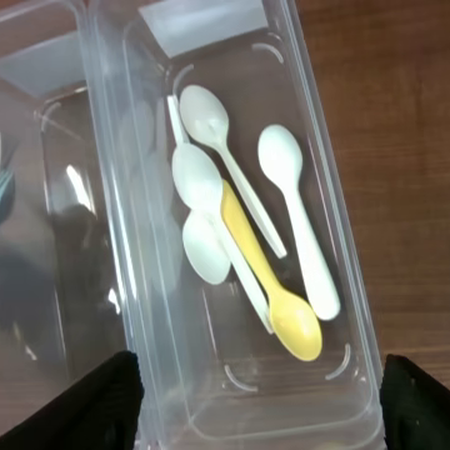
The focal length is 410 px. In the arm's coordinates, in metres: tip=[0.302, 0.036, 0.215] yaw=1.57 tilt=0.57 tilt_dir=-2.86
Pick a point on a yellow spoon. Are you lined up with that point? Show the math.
Yellow spoon: at (293, 318)
Going straight down, the gripper lands at: (309, 302)
Error right in the picture ≈ -0.012 m
Error up in the picture ≈ -0.011 m
Picture right, in the arm's axes = (cos(yaw), sin(yaw)) = (cos(1.57), sin(1.57)) = (0.001, 1.000)
Picture up, in the arm's axes = (-sin(yaw), cos(yaw)) = (-1.000, 0.001)
Move = error right · picture right + error up · picture up = -0.012 · (0.001, 1.000) + (-0.011) · (-1.000, 0.001) = (0.011, -0.012) m
Goal = tip + move = (0.302, 0.036) + (0.011, -0.012) = (0.313, 0.024) m
Distance to move = √(0.011² + (-0.012)²) = 0.016 m
Lined up (within 0.02 m)? 0.016 < 0.02, so yes
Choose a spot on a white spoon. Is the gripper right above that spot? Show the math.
White spoon: at (279, 151)
Going straight down, the gripper lands at: (309, 302)
Error right in the picture ≈ -0.023 m
Error up in the picture ≈ 0.115 m
Picture right, in the arm's axes = (cos(yaw), sin(yaw)) = (cos(1.57), sin(1.57)) = (0.001, 1.000)
Picture up, in the arm's axes = (-sin(yaw), cos(yaw)) = (-1.000, 0.001)
Move = error right · picture right + error up · picture up = -0.023 · (0.001, 1.000) + 0.115 · (-1.000, 0.001) = (-0.115, -0.023) m
Goal = tip + move = (0.302, 0.036) + (-0.115, -0.023) = (0.187, 0.013) m
Distance to move = √((-0.115)² + (-0.023)²) = 0.117 m
Lined up (within 0.02 m)? 0.117 ≥ 0.02, so no
